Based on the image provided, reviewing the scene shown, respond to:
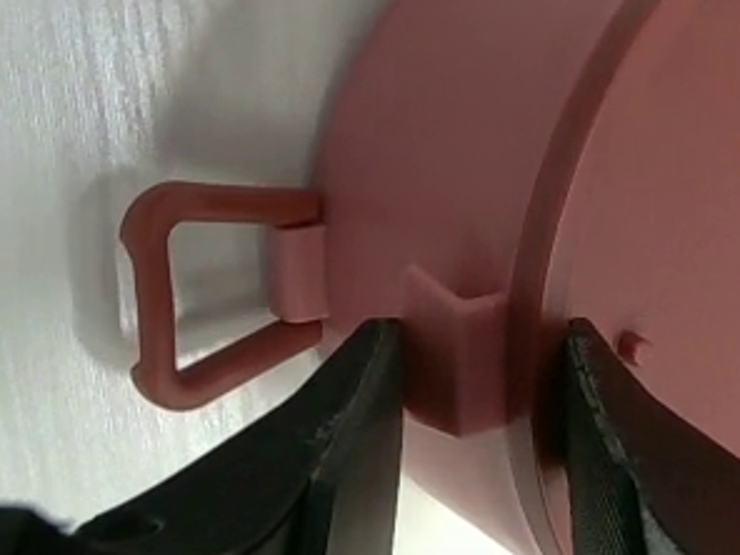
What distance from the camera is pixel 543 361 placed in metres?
0.133

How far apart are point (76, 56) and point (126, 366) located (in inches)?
2.11

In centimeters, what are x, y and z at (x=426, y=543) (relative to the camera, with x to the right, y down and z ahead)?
(1.3, 6.0, 22.6)

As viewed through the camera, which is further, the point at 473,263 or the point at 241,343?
the point at 241,343

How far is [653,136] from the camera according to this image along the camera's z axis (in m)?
0.145

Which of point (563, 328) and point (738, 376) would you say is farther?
point (738, 376)

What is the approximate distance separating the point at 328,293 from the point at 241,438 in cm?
7.7

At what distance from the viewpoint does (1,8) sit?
150 mm

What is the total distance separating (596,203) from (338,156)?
0.053 m

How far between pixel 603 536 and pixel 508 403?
0.050m

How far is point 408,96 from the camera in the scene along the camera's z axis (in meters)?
0.161

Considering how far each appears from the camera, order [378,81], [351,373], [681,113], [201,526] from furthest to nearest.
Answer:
[378,81] → [681,113] → [351,373] → [201,526]

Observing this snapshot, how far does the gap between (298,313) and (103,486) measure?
46mm

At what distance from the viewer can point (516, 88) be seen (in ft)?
0.453

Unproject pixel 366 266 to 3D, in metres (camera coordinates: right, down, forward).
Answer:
(0.000, -0.002, 0.164)

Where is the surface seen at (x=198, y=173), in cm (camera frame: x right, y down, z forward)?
(-2.9, -1.8, 17.3)

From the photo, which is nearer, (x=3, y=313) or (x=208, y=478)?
(x=208, y=478)

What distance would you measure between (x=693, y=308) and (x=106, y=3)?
0.354ft

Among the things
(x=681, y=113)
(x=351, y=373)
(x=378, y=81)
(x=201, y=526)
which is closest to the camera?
(x=201, y=526)

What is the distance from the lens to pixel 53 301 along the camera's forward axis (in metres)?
0.166

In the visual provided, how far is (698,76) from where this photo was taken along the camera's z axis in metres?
0.146

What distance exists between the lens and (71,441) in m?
0.174

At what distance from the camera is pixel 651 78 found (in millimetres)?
141
